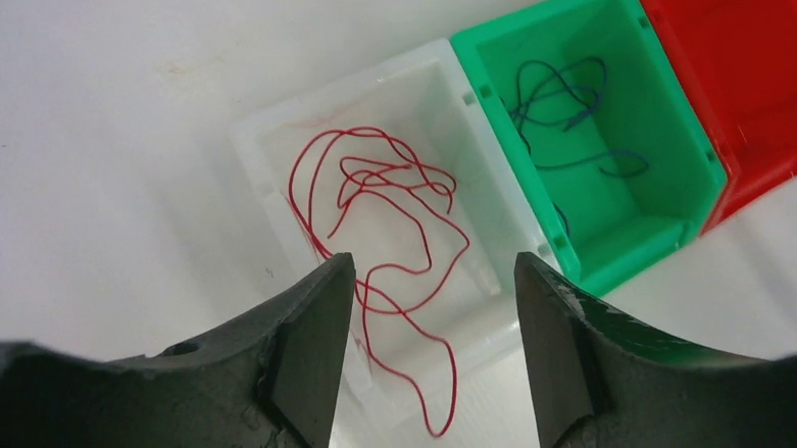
Relative to the gripper, how far over to the left or right is the green tray at pixel (638, 215) (inches)? Round it. Answer in JSON. Positive means right. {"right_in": 6}
Side of the red box at pixel (755, 64) with respect to the end effector: left or right? Answer in JSON. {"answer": "right"}
How far must the jaws travel forward to reach the level of the red box at pixel (755, 64) (inches)? Round it. Answer in JSON. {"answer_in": 8}
How far forward is the green tray at pixel (638, 215), measured from the fingertips along where the gripper points (inches)? Round it. Answer in JSON. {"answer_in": 5}
